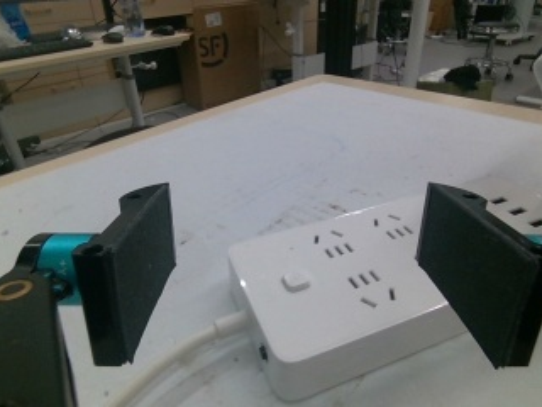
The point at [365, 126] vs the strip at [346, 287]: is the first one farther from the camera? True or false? true
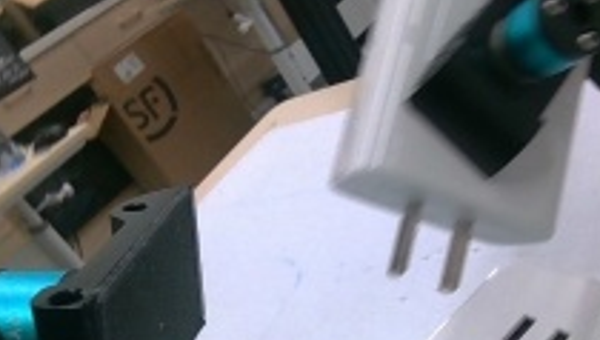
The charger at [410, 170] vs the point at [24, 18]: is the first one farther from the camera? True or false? false
